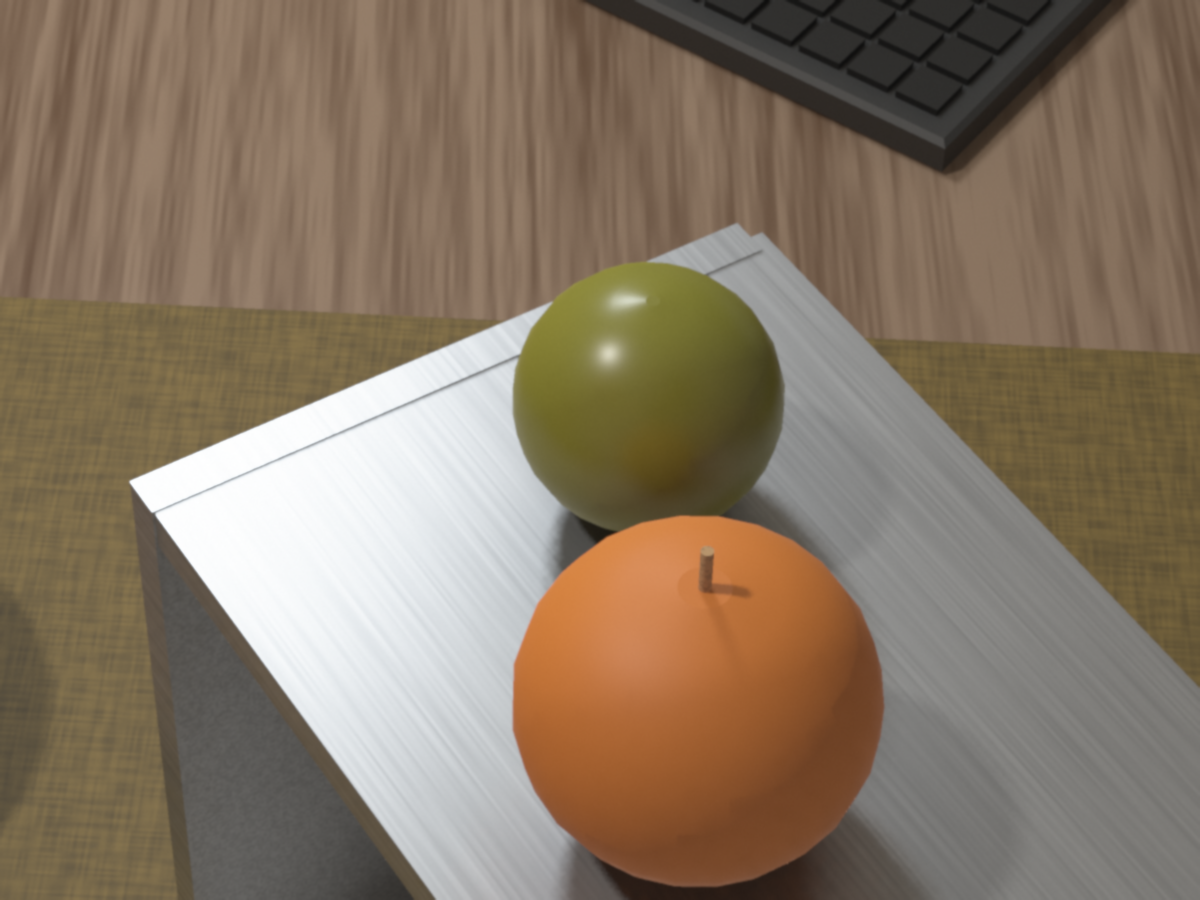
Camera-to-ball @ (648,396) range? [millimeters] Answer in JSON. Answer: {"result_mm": 685}
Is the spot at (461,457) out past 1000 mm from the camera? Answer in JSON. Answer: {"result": false}
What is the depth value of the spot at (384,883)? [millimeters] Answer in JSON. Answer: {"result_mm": 870}
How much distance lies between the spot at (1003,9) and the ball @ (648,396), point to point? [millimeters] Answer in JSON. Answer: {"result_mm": 500}
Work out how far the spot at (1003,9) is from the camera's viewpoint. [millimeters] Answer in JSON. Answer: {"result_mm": 1149}
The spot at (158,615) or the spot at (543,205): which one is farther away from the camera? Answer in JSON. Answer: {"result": "spot at (543,205)"}
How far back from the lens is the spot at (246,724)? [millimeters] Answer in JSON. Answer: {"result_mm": 793}
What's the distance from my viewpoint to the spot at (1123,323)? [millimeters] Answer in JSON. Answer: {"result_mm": 1072}
